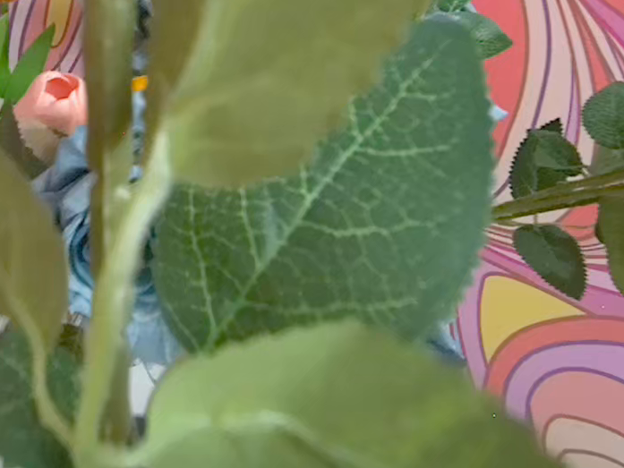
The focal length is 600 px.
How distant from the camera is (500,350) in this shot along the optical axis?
829 mm

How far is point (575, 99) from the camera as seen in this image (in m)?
0.77

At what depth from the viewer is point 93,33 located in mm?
67

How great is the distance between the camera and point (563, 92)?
77.0 centimetres

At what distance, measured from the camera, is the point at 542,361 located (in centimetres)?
80.5

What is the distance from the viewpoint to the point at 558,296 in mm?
790

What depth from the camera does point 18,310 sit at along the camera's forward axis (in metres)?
0.08

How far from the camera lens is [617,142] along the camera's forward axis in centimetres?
38.3
